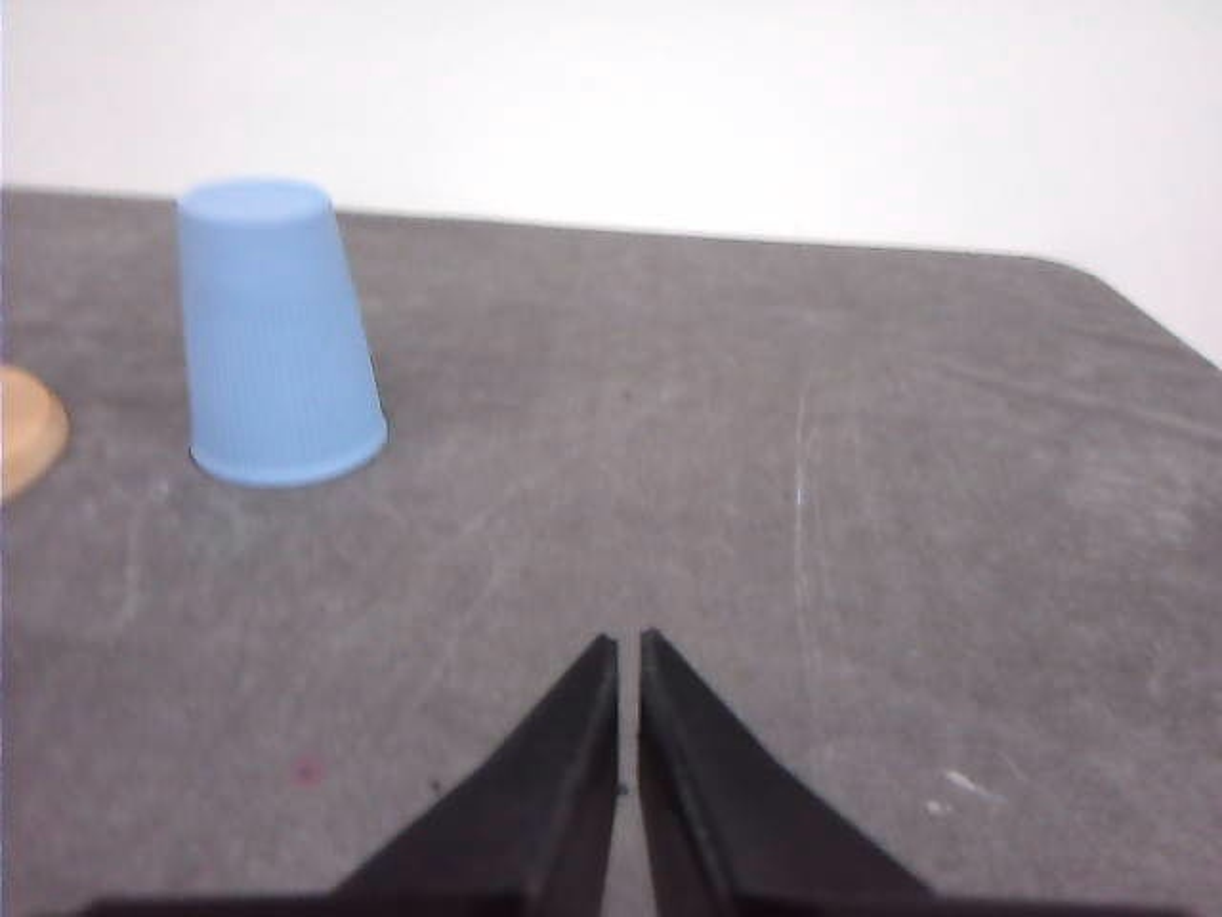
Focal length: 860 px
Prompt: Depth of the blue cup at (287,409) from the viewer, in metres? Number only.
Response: 0.352

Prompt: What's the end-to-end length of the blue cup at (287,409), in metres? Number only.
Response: 0.124

